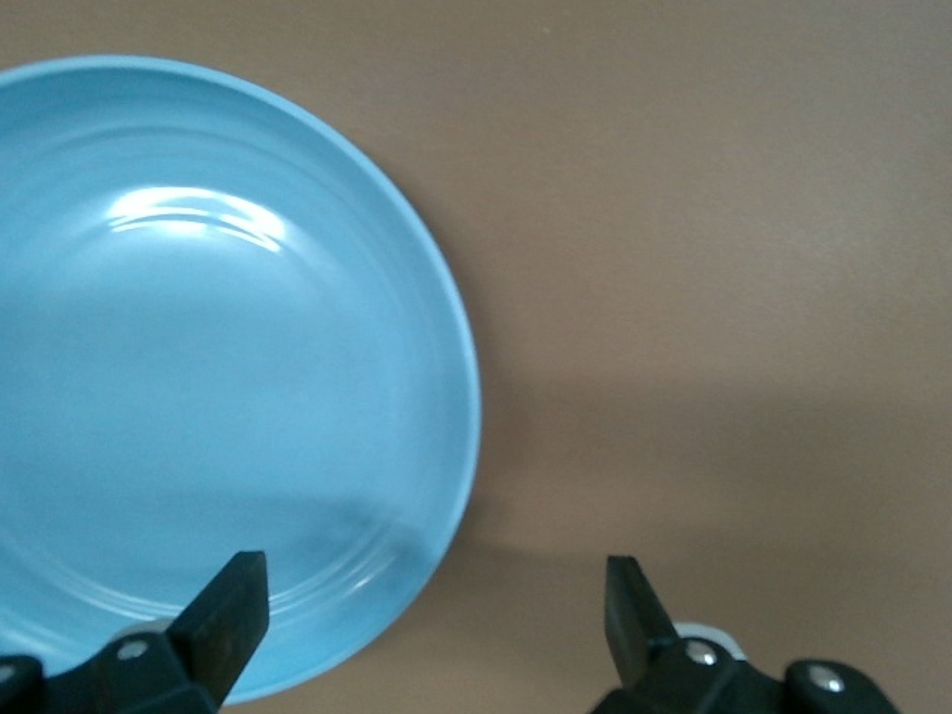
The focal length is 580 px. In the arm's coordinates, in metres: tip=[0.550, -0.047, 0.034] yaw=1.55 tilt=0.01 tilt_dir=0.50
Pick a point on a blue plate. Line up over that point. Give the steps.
Blue plate: pixel (240, 360)
Where the gripper would land: (445, 534)
Offset right in the picture: about -0.067 m
Offset up in the picture: about 0.057 m
Picture right, in the arm's axes = (cos(yaw), sin(yaw)) = (cos(1.55), sin(1.55)) = (0.021, 1.000)
Picture up, in the arm's axes = (-sin(yaw), cos(yaw)) = (-1.000, 0.021)
Move = offset right * picture right + offset up * picture up = -0.067 * (0.021, 1.000) + 0.057 * (-1.000, 0.021) = (-0.058, -0.066) m
Target = tip + move = (0.550, -0.047) + (-0.058, -0.066) = (0.492, -0.113) m
Length of the move = sqrt((-0.058)^2 + (-0.066)^2) = 0.088 m
Lined up before the move (within 0.02 m)? 0.088 >= 0.02, so no
